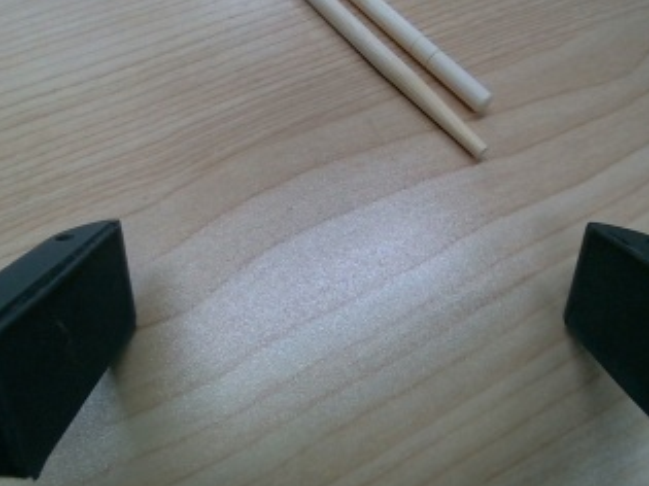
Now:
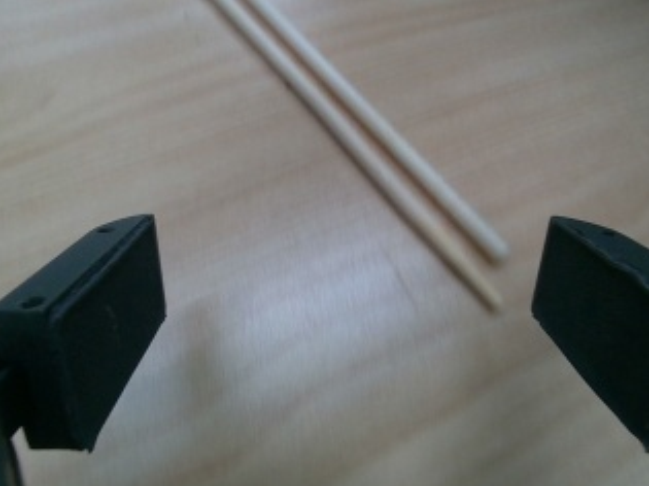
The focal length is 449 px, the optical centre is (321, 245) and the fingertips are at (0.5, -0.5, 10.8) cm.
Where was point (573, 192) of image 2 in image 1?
[561, 47]
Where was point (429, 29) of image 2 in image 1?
out of view
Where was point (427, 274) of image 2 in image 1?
[405, 127]
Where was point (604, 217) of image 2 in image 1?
[594, 70]
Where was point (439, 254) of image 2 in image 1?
[419, 106]
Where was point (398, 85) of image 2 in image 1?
out of view
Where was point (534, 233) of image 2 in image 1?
[519, 85]
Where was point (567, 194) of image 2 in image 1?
[554, 49]
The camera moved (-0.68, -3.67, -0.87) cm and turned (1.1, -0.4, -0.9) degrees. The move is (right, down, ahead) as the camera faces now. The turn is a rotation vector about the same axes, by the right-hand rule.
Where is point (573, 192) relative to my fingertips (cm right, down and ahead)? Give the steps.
In image 1: (561, 47)
Lens distortion: small
With the camera's turn undone = (561, 47) rotated by (-1.1, 0.4, 0.9) degrees = (566, 60)
Shift in y = 60 - 192 = -132 px
Pixels from centre = 60 - 245 = -185 px
Depth = (focal length * move down - pixels from centre * move ahead) / shift = (449 * (-3.67) - (-185) * (-0.87)) / (-132) = (-1647.83 - 160.95) / (-132) = -1808.78 / (-132) = 13.7 cm
Right of the camera = (x - centre x) * depth / focal length = (573 - 321) * 13.7 / 449 = 7.7 cm
Down from the camera = (y - centre y) * depth / focal length = (192 - 245) * 13.7 / 449 = -1.6 cm
Offset = (right, down, depth) - fingertips = (7.7, -1.6, 13.7) - (0.5, -0.5, 10.8) = (7.2, -1.1, 2.9) cm
Between the fingers? no
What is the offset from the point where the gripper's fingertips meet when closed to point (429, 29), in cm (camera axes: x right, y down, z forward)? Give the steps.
In image 1: out of view, so can't triangulate
Depth by eye ≈ 16.2 cm
Right of the camera = (x - centre x) * depth / focal length = (429 - 321) * 16.2 / 449 = 3.9 cm
Down from the camera = (y - centre y) * depth / focal length = (29 - 245) * 16.2 / 449 = -7.8 cm
Offset = (right, down, depth) - fingertips = (3.9, -7.8, 16.2) - (0.5, -0.5, 10.8) = (3.4, -7.3, 5.4) cm
Between the fingers? no
